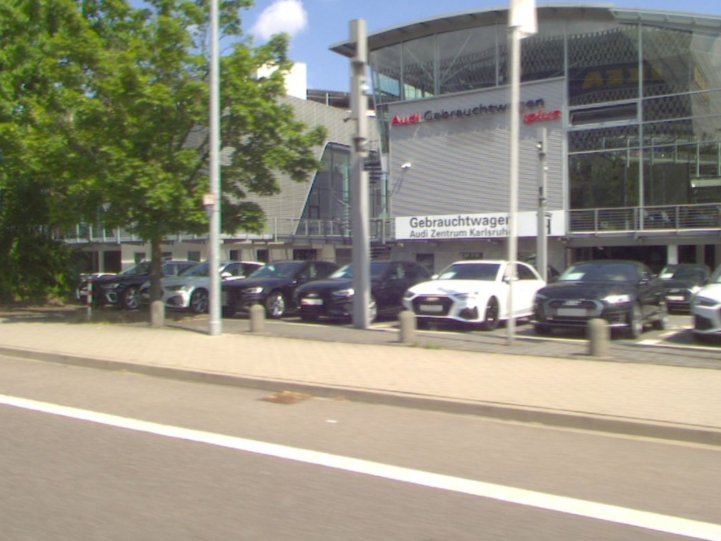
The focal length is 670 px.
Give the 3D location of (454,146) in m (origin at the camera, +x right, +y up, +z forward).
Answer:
(4.36, 5.51, 30.80)

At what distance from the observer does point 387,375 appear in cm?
816

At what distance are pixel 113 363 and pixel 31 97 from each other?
11170 mm

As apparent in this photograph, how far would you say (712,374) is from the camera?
24.4 feet

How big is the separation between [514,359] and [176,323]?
776cm

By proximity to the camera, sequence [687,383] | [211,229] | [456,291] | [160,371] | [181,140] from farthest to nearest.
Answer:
[181,140], [456,291], [211,229], [160,371], [687,383]

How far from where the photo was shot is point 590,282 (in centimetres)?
1223

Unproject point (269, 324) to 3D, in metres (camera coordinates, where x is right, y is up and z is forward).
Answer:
(-1.92, -1.09, 14.36)

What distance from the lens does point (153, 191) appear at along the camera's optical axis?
1307 centimetres

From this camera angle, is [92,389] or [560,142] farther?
[560,142]

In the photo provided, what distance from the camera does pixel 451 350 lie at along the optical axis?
9.57m

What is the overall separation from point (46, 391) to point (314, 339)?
4.13 meters

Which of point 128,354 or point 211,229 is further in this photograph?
point 211,229

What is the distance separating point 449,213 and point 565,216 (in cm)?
546

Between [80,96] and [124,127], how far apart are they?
938mm

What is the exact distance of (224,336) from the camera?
11714 millimetres

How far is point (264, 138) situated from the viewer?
48.4 ft

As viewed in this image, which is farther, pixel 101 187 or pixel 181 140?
pixel 181 140

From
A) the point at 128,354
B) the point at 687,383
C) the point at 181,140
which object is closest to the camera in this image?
the point at 687,383

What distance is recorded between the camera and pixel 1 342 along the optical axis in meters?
11.9

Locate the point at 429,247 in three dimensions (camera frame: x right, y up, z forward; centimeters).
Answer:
(328, 103, 3168)

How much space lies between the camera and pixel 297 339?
11005 millimetres

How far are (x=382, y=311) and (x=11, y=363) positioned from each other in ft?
25.5
